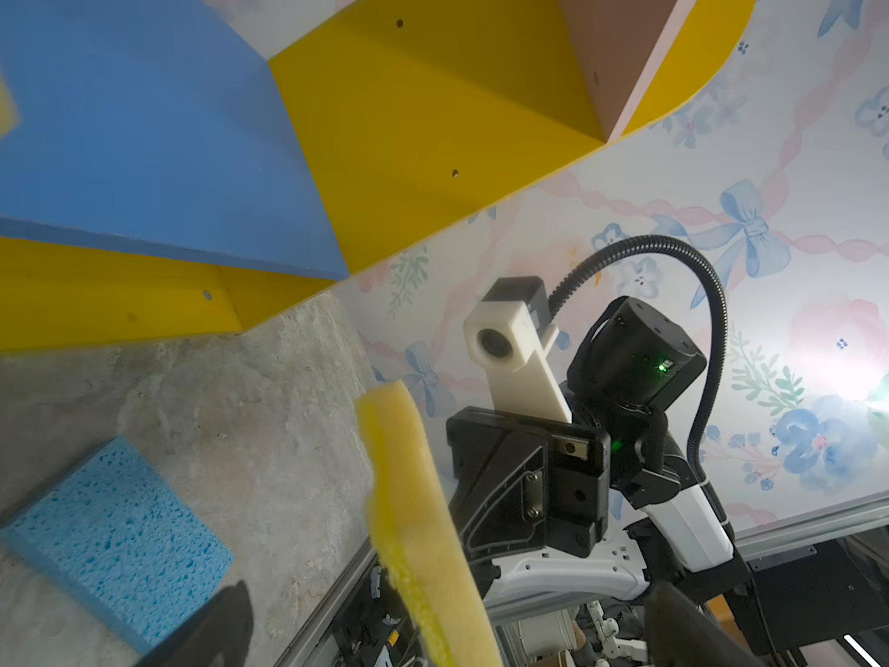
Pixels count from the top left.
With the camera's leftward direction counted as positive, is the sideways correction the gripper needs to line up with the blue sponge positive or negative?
Positive

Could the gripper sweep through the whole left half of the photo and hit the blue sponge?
Yes

